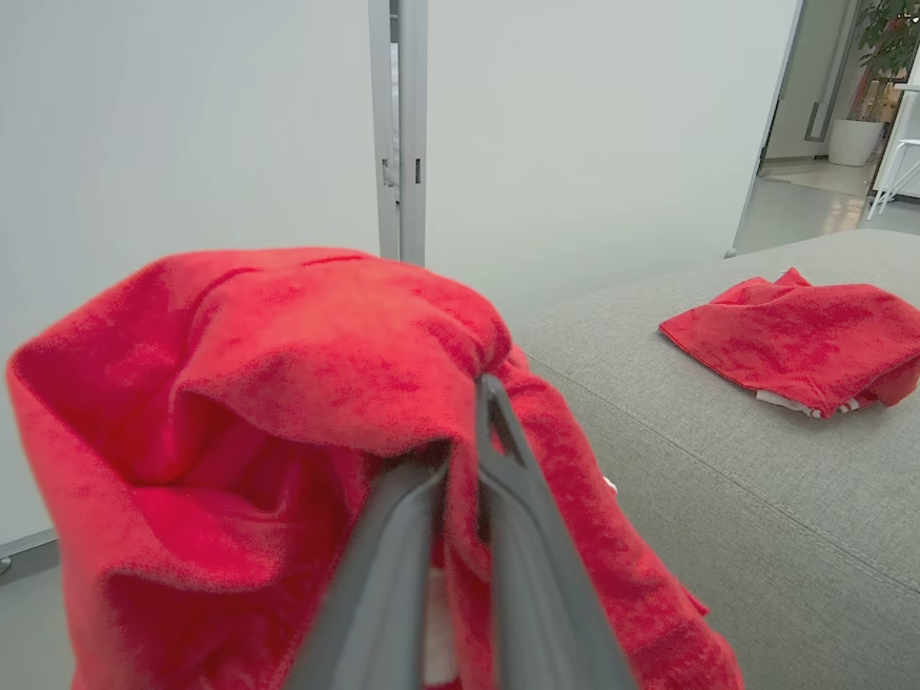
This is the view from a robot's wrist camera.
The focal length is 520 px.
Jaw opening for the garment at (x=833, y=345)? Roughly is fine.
I'd say 0.11 m.
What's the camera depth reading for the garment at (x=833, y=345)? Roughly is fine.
Estimated at 0.42 m.
